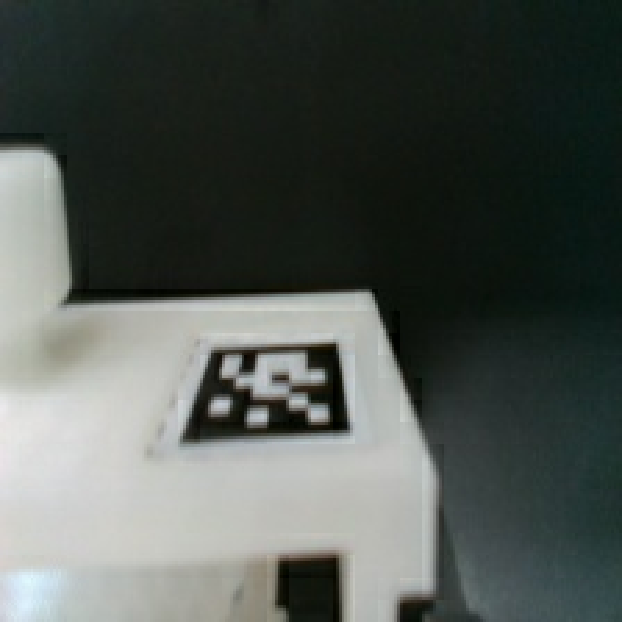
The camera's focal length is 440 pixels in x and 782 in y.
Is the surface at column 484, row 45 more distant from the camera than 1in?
yes
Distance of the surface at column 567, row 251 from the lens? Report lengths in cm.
8.9
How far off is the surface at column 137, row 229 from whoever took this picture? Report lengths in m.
0.088
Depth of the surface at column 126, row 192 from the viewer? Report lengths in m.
0.087
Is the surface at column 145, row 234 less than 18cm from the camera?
yes
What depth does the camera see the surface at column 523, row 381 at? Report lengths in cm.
9.3
